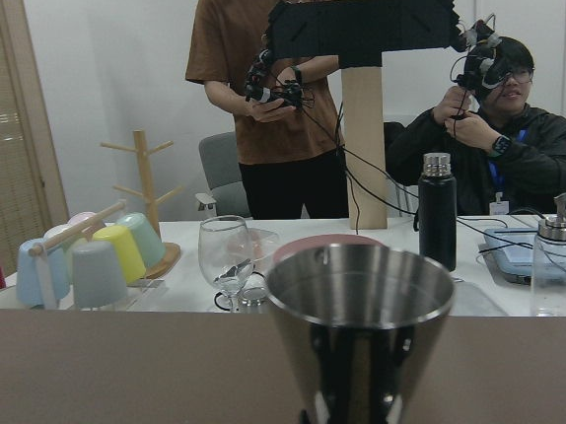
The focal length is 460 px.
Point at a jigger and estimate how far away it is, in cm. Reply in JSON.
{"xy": [360, 367], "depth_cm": 20.0}
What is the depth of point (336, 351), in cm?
20.2
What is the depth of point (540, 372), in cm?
42.7
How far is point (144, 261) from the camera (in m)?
0.782
